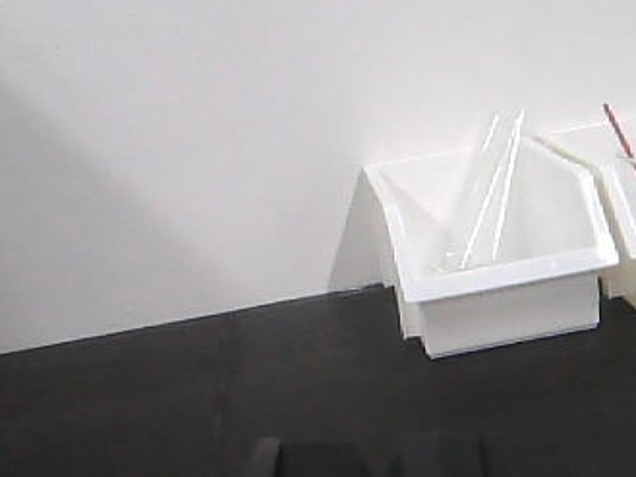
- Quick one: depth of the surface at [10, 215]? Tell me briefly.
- About 84.5 cm from the camera.
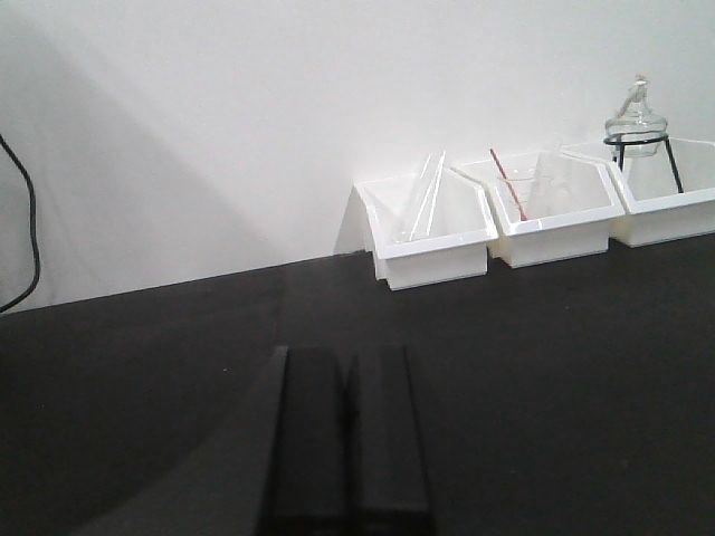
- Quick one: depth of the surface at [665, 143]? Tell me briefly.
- About 80.3 cm from the camera.
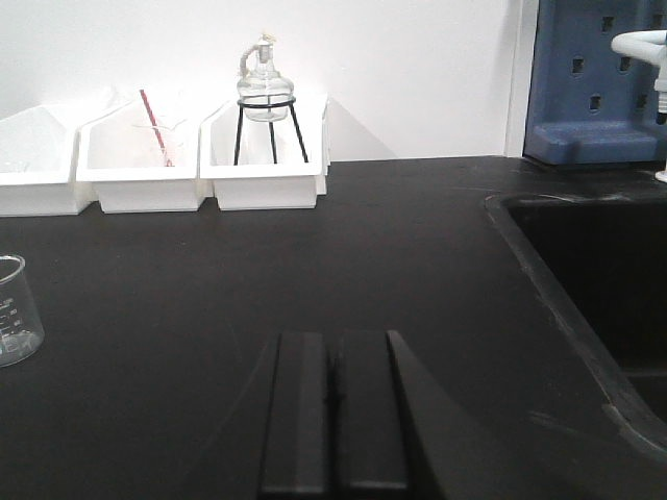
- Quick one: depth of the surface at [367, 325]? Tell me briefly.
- About 44.0 cm from the camera.
